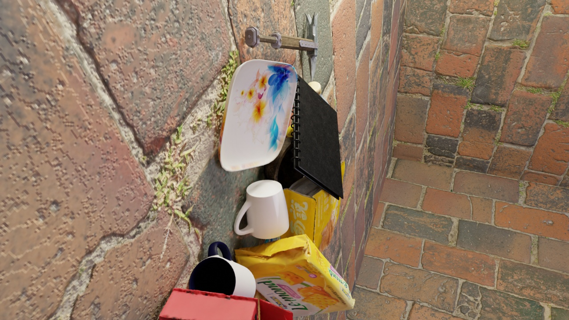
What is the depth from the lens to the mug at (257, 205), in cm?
77.4
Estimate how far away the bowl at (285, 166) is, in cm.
84.6
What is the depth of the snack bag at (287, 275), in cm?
81.4
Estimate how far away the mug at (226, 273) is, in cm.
67.2
